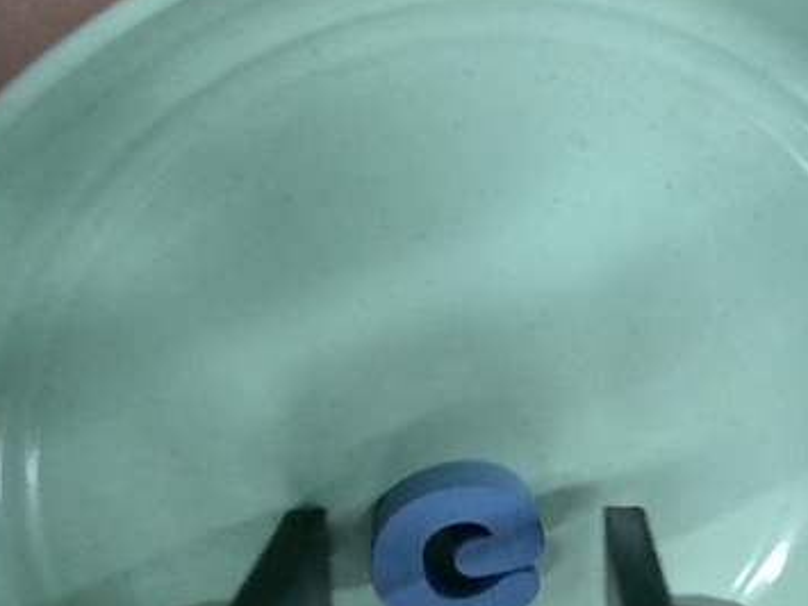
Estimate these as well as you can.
left or right for the mint green plate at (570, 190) Answer: right
wrist cam: the mint green plate above or below the jaws' center line, how far
(Unit: cm) Number only. Use signs: + is down. Answer: -6.8
